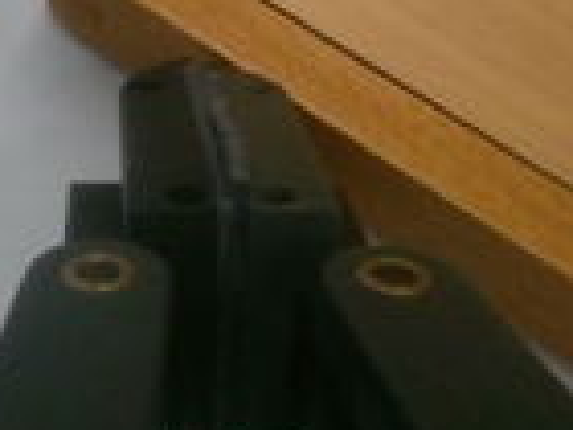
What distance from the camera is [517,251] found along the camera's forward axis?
107 mm

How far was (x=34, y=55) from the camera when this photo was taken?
120 mm

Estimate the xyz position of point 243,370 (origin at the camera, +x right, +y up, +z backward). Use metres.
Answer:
(-0.004, -0.014, -0.082)

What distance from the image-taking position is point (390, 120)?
0.340 feet

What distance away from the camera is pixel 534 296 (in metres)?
0.110

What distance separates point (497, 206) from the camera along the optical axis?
10.7 cm

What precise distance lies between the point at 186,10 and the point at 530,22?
4.5 cm

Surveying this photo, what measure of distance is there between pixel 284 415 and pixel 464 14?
0.194 feet

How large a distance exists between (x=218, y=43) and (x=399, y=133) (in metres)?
0.023

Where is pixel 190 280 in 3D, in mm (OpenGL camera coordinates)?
(-9, -6, -79)

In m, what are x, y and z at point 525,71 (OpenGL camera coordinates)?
(0.029, 0.018, -0.115)

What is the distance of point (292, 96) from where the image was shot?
99 mm

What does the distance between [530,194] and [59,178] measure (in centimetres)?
5.8

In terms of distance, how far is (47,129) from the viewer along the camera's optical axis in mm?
117

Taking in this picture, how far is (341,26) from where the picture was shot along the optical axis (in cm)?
10.6

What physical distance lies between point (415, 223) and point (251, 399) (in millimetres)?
31

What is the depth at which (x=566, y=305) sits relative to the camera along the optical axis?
109 mm
